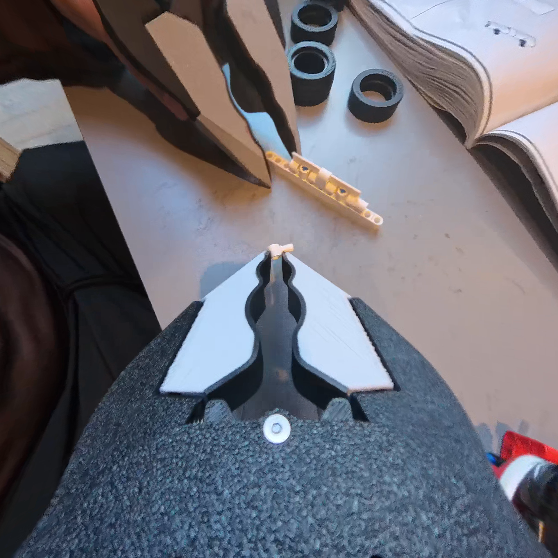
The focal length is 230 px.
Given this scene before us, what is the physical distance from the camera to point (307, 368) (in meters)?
0.069

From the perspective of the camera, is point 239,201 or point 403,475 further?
point 239,201

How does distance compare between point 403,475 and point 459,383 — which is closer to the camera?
point 403,475

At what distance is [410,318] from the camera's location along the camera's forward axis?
0.523ft

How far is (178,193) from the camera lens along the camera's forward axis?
7.18 inches

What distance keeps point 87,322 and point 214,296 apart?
0.710 ft

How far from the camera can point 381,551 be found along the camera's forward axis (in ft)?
0.121

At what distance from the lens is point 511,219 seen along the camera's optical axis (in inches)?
7.03

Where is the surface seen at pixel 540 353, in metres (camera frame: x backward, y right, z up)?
(-0.153, 0.171, -0.049)

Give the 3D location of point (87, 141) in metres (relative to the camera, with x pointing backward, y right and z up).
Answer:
(-0.194, -0.158, 0.114)

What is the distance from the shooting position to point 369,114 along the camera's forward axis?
0.195 metres

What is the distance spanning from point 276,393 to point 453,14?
12.99 inches

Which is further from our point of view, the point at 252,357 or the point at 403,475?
the point at 252,357

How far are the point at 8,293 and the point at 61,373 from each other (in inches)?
3.01

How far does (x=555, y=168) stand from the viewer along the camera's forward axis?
16.0 cm

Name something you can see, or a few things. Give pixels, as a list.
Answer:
- small white pin [279,249]

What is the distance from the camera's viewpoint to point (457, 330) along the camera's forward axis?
15.7cm

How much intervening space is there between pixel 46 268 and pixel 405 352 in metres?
0.314
